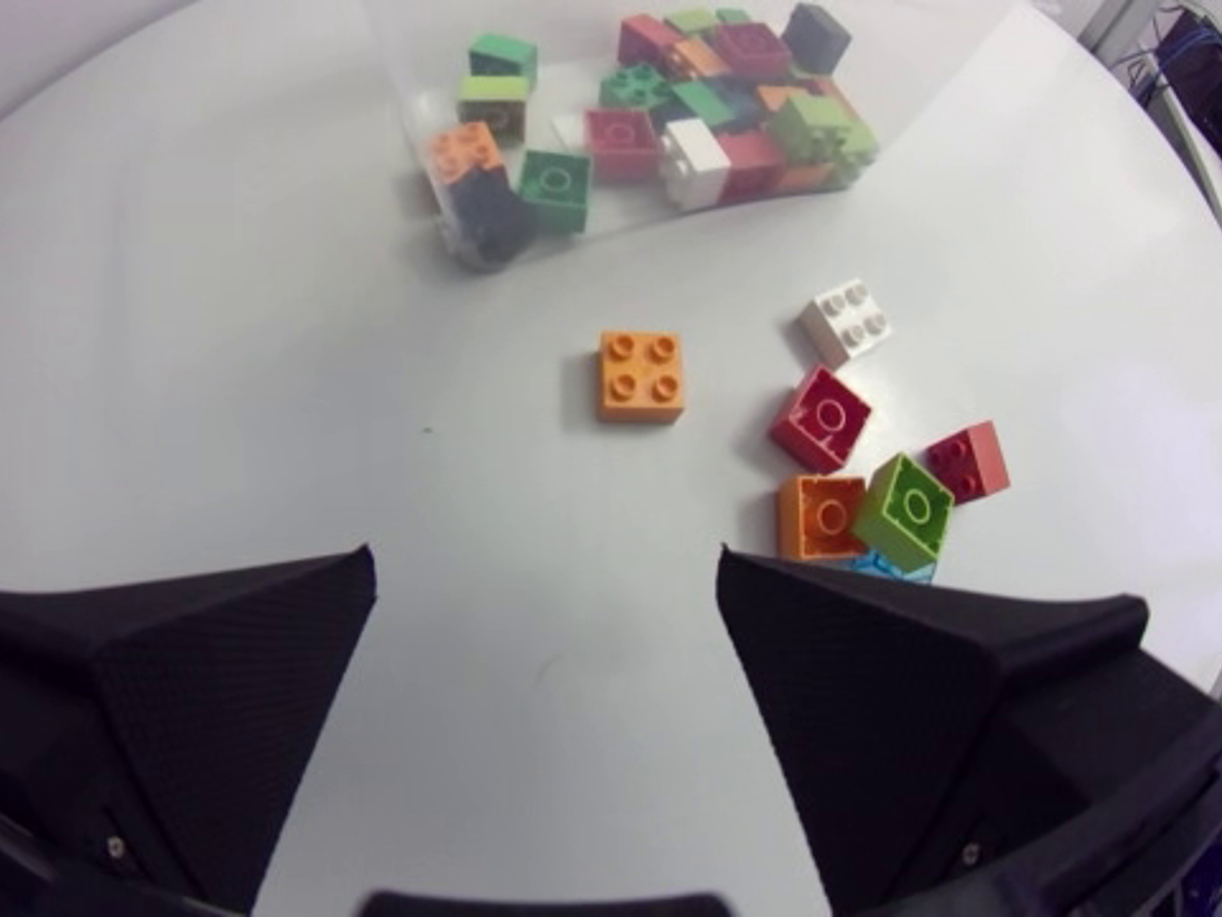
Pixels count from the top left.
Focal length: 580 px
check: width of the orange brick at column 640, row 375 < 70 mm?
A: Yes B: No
A
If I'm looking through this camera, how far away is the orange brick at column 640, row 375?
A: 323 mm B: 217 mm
B
